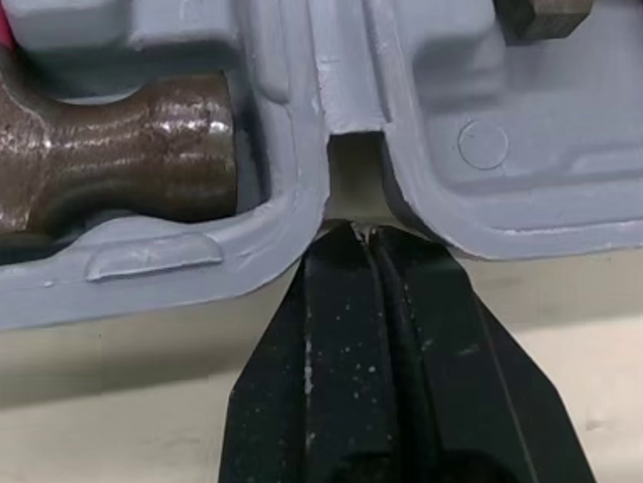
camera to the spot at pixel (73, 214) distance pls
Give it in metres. 0.083
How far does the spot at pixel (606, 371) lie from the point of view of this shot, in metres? 0.105
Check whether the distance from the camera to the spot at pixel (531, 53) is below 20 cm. Yes
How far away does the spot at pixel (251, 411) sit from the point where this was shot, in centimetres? 6.6
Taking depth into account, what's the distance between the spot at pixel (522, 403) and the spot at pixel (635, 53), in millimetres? 71
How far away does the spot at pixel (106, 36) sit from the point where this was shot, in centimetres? 9.0
